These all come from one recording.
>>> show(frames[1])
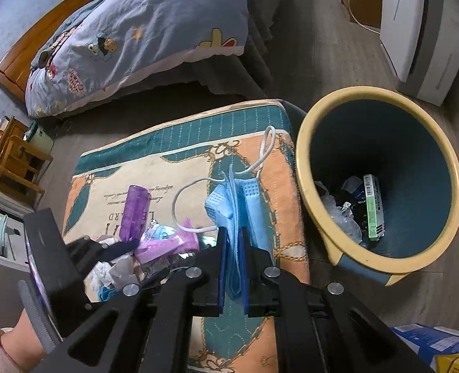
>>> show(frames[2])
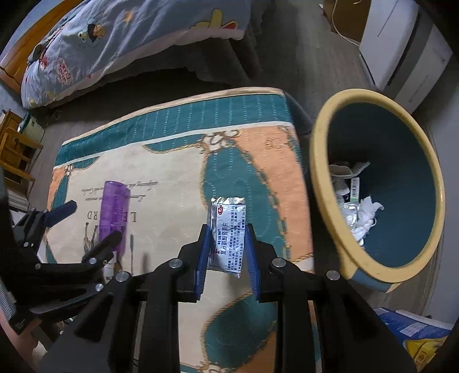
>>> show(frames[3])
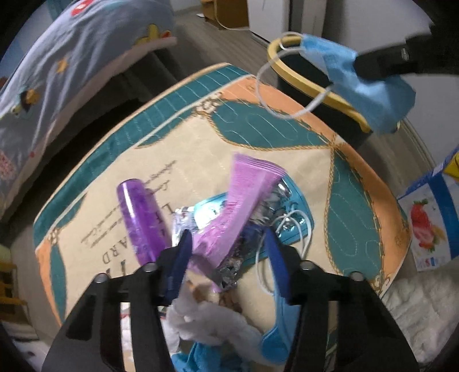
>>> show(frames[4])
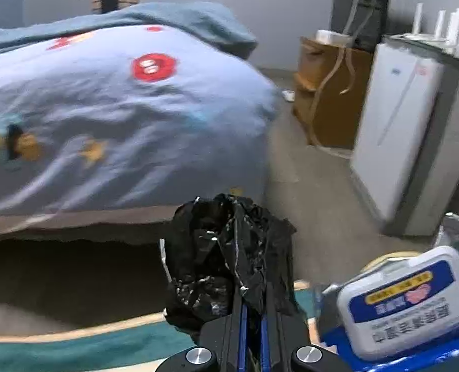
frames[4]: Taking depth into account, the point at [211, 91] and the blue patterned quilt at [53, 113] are 28 centimetres apart.
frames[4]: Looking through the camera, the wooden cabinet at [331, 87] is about 129 centimetres away.
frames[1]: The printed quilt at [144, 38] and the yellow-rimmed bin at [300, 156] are 45 centimetres apart.
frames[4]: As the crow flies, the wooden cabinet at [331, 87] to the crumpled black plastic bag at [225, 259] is 133 centimetres.
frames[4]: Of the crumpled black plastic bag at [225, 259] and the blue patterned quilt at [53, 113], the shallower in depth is the crumpled black plastic bag.
